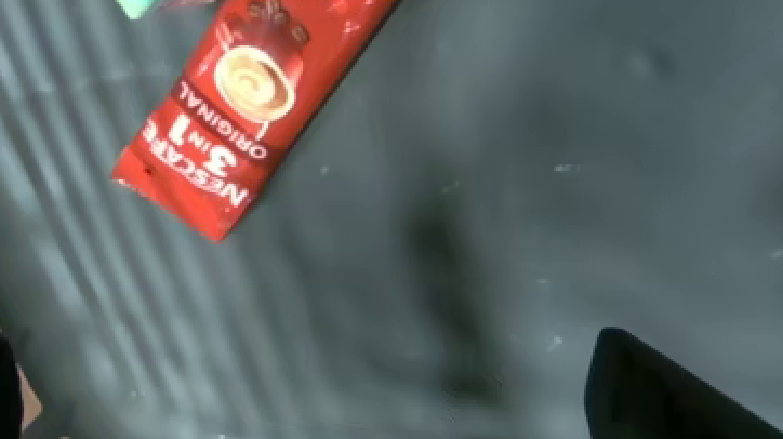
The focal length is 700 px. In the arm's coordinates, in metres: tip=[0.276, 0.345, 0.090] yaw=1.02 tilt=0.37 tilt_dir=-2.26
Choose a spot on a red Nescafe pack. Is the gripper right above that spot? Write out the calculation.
Red Nescafe pack: pixel (299, 18)
Going straight down, the gripper lands at: (414, 157)
Error right in the picture ≈ -0.022 m
Error up in the picture ≈ 0.032 m
Picture right, in the arm's axes = (cos(yaw), sin(yaw)) = (cos(1.02), sin(1.02)) = (0.523, 0.852)
Picture up, in the arm's axes = (-sin(yaw), cos(yaw)) = (-0.852, 0.523)
Move = error right × picture right + error up × picture up = -0.022 × (0.523, 0.852) + 0.032 × (-0.852, 0.523) = (-0.039, -0.002) m
Target = tip + move = (0.276, 0.345) + (-0.039, -0.002) = (0.237, 0.343) m
Length of the move = √((-0.039)² + (-0.002)²) = 0.039 m
Lined up (within 0.02 m)? 0.039 ≥ 0.02, so no
